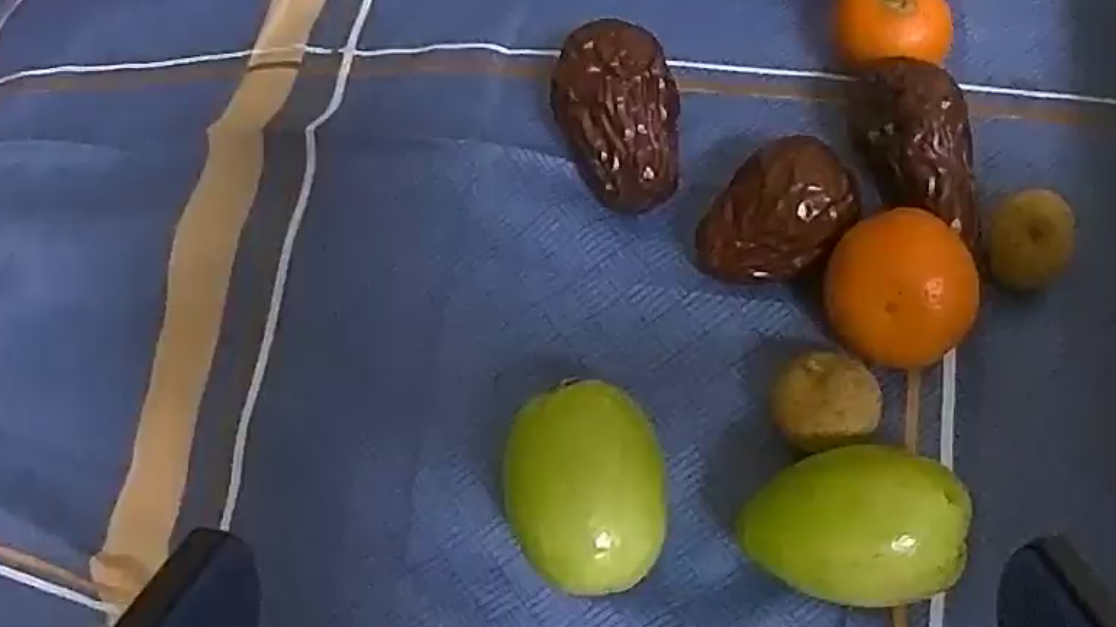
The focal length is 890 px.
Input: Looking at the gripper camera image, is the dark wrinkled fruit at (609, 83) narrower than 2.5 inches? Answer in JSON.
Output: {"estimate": true}
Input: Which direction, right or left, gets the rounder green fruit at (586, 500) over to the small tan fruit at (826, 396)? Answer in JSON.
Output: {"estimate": "right"}
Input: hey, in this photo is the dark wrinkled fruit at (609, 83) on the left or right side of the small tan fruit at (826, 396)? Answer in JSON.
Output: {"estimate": "left"}
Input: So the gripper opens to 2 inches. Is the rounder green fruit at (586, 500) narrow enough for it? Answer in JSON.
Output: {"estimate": true}
